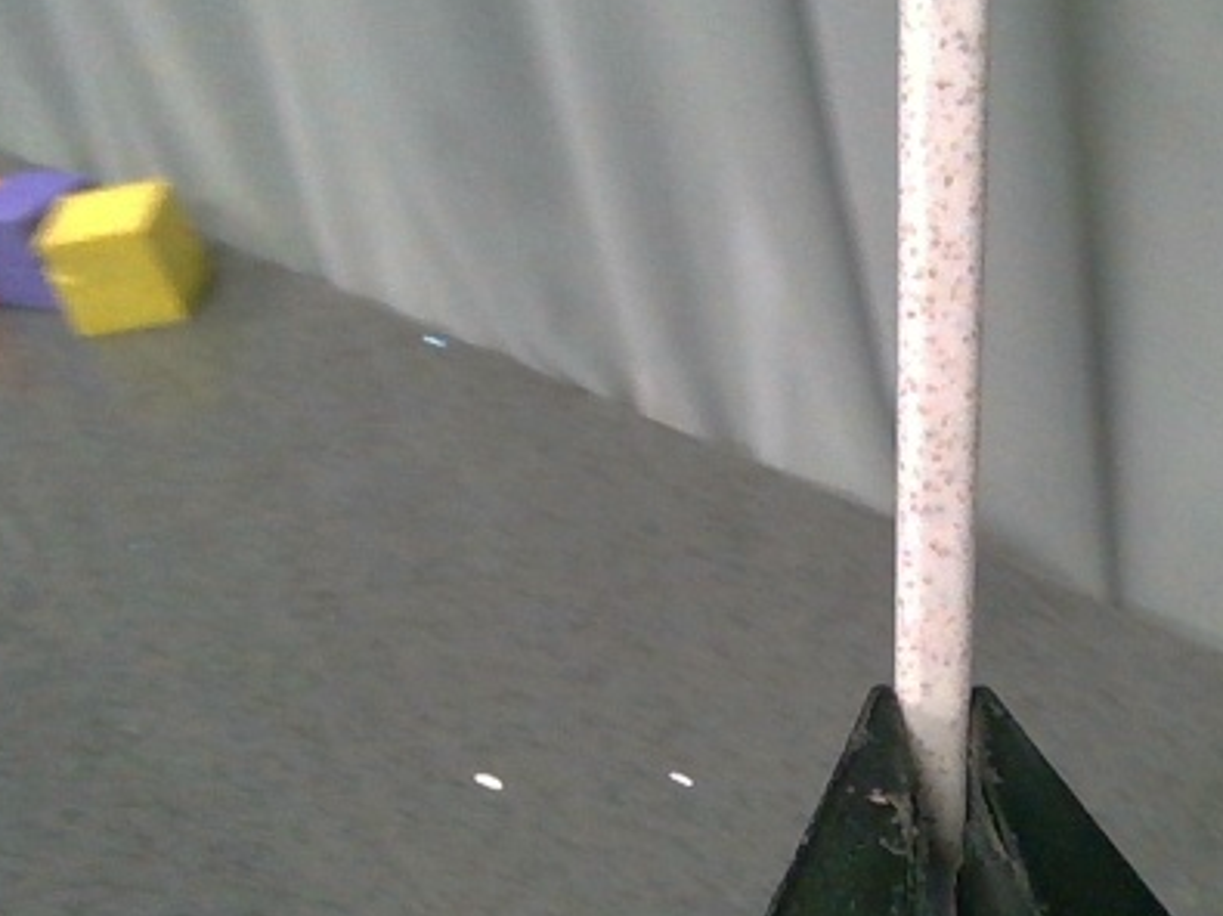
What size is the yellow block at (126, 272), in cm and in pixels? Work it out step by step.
True size ≈ 8.4 cm
Edges: (105, 186), (140, 327)
Size in the image = √((140 − 105)² + (327 − 186)²) = 145 px
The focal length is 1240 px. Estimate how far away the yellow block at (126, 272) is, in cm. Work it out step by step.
Distance from the camera = focal length × true size / size in the image = 1240 × 8.4 / 145 = 71.8 cm
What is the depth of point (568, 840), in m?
0.402
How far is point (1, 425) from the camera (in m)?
0.647
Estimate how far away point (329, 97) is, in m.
0.604
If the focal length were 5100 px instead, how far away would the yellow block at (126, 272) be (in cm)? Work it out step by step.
Distance from the camera = focal length × true size / size in the image = 5100 × 8.4 / 145 = 295.4 cm
